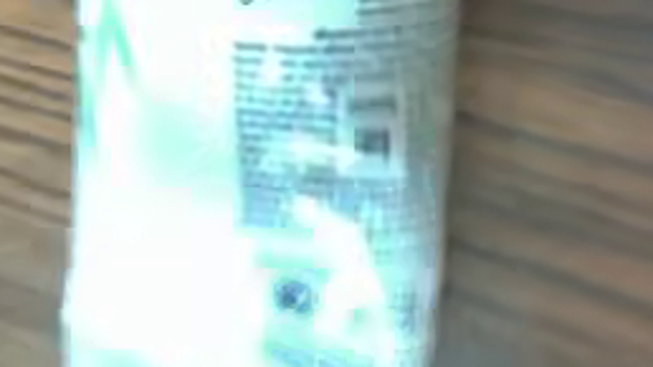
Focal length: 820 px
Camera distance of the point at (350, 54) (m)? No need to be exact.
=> 0.10 m
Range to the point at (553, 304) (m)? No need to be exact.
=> 0.16 m
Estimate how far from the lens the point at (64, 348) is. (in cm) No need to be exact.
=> 18 cm
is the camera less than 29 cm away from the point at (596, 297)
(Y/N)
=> Y
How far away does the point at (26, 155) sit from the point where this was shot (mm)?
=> 160 mm
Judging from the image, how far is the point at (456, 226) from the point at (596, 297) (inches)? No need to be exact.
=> 1 in
